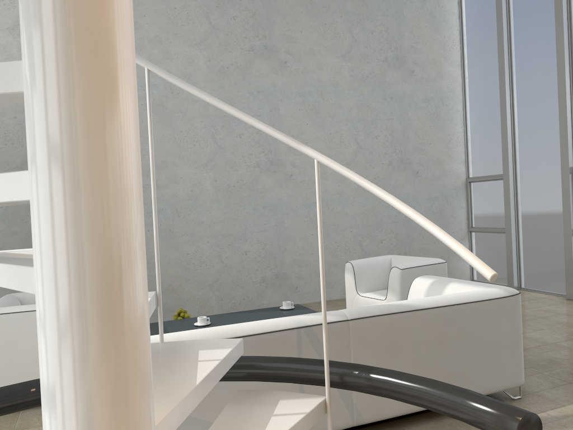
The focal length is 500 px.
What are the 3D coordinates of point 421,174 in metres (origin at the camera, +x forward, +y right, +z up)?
(7.42, 2.01, 0.61)

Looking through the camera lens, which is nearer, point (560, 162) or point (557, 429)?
point (557, 429)

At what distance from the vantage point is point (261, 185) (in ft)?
21.2

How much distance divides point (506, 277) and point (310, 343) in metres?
5.48

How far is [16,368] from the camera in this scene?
11.0 ft

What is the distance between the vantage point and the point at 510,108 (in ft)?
22.6

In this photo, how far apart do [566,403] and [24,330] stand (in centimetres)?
355

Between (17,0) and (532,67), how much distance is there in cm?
631

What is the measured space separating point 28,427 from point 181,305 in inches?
117

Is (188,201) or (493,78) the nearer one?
(188,201)

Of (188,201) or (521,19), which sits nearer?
(188,201)

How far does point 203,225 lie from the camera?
616cm

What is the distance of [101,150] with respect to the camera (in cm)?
87

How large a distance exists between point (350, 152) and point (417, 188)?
1.24 meters

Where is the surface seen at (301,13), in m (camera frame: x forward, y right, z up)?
(6.68, 0.21, 2.72)

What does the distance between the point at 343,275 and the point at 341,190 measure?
118 cm

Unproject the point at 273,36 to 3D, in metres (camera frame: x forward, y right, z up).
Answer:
(6.52, -0.17, 2.34)

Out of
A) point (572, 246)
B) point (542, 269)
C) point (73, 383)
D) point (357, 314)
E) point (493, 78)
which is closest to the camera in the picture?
point (73, 383)

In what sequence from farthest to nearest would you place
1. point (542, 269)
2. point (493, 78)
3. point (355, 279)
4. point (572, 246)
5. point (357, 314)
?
point (493, 78) → point (542, 269) → point (572, 246) → point (355, 279) → point (357, 314)

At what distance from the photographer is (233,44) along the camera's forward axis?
6315mm

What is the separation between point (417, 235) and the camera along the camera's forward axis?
291 inches

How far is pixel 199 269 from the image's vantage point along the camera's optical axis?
20.1 ft

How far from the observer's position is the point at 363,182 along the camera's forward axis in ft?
5.50
